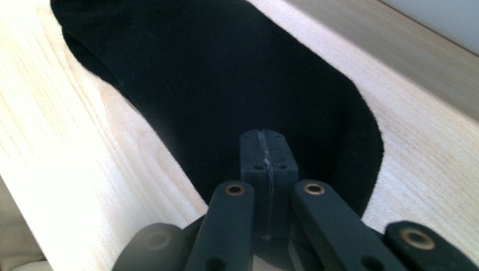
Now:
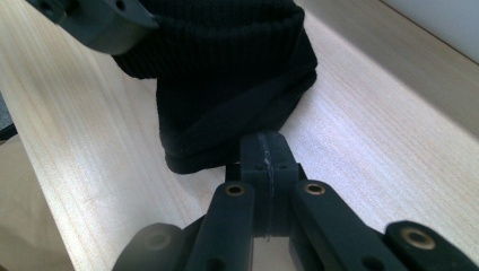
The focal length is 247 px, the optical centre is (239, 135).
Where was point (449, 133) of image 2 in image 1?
[296, 17]
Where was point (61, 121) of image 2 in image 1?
out of view
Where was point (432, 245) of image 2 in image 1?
on the gripper
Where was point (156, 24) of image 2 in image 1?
moved
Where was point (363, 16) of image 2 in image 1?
out of view
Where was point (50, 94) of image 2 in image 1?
out of view
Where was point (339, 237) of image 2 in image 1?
on the gripper
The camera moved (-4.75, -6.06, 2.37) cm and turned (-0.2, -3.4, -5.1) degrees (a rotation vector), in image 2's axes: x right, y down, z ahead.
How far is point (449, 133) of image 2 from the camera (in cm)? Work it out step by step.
Match in image 1: (296, 17)
Lens distortion: small
Corrected for the turn = (296, 17) rotated by (0.2, 3.4, 5.1) degrees = (322, 20)
Shift in x = 322 - 449 = -127 px
Pixels from centre = 322 - 239 = 83 px
Depth = (focal length * move right - pixels from centre * move ahead) / shift = (247 * (-4.75) - 83 * 2.37) / (-127) = (-1173.25 - 196.71) / (-127) = -1369.96 / (-127) = 10.8 cm
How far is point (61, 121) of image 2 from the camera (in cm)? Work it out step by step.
Match in image 1: out of view, so can't triangulate
Depth by eye: about 14.5 cm
